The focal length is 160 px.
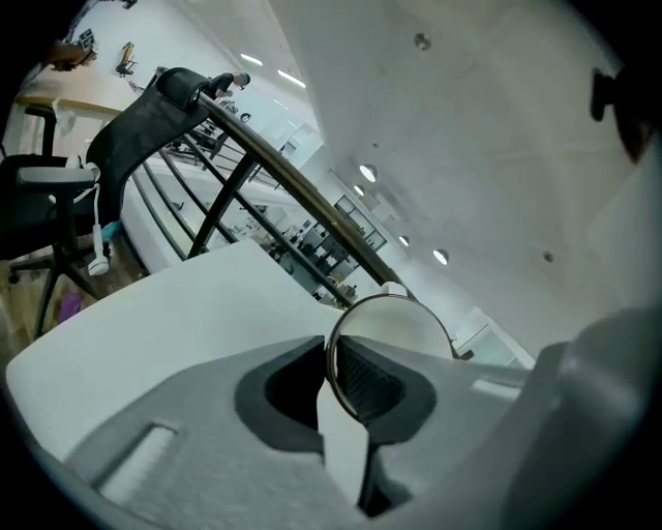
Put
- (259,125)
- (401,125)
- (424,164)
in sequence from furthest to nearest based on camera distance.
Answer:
(259,125)
(424,164)
(401,125)

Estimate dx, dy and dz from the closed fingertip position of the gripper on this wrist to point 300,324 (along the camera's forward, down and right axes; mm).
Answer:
(283, 110, -89)

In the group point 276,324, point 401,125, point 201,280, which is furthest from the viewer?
point 401,125

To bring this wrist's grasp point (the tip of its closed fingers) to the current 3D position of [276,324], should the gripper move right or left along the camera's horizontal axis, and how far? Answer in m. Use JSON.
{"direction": "left", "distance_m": 0.132}

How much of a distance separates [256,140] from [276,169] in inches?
6.53

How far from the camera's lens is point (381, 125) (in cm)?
288.1

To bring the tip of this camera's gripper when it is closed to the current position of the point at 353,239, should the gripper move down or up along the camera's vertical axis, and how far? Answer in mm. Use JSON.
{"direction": "up", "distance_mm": 141}

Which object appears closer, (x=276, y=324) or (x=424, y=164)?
(x=276, y=324)

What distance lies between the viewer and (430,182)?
11.143 ft

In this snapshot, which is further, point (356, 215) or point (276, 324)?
point (356, 215)

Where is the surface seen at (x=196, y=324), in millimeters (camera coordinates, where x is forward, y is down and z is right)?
(191, 97, -212)

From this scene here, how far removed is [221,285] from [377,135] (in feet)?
15.27

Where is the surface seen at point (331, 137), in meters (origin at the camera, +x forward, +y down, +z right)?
(3.838, -3.686, 0.009)

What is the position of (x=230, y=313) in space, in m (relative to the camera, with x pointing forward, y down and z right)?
(0.257, 0.095, -0.190)

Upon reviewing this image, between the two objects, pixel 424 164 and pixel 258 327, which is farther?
pixel 424 164

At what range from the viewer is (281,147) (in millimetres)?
4248

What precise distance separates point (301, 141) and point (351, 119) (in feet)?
6.84

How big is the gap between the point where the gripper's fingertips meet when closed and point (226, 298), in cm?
26.6

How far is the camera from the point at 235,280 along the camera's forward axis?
1.037ft

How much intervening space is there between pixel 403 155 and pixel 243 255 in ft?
14.79

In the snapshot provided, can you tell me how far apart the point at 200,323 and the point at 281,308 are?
0.20 m

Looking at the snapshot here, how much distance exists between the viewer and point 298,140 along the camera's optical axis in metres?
4.31

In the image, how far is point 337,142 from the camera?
4167 millimetres

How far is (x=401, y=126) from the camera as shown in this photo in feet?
8.45

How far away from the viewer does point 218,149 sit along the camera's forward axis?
1.74 metres

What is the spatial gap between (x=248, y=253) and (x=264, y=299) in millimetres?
151

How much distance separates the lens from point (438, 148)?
2.44 m
